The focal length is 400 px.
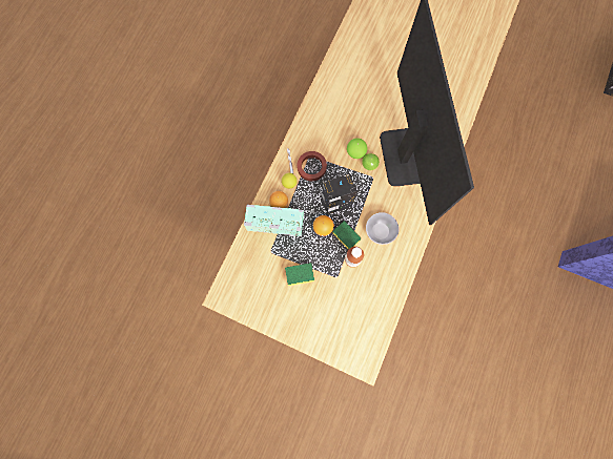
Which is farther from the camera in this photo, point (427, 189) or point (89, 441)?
point (89, 441)

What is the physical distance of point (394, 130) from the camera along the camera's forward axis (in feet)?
4.853

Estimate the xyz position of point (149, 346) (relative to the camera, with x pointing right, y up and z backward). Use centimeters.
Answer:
(-82.4, -61.3, -207.3)

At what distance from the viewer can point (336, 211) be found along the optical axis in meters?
1.414

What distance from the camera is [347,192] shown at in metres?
1.258

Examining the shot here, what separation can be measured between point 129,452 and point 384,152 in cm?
187.2

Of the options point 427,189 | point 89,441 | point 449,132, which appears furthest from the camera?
point 89,441

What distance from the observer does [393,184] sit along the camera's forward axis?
1429 mm

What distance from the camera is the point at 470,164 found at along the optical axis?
2289mm

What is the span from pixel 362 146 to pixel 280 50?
1.421 metres

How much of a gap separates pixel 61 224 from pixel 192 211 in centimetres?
76.3

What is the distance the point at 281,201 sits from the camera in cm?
137.0

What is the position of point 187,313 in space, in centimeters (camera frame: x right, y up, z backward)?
(-63.5, -44.9, -211.1)

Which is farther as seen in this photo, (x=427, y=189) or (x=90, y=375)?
(x=90, y=375)

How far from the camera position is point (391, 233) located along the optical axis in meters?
1.383

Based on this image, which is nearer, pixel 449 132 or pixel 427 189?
pixel 449 132

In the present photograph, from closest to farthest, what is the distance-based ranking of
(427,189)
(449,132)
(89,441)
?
(449,132), (427,189), (89,441)

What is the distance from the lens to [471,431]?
6.419 feet

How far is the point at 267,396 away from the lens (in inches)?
78.98

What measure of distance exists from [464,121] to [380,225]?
0.520 metres

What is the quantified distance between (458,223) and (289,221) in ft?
4.109

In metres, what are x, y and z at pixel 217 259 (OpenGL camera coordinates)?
(-0.493, -0.167, -2.178)

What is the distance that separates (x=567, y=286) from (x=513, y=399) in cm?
65.4
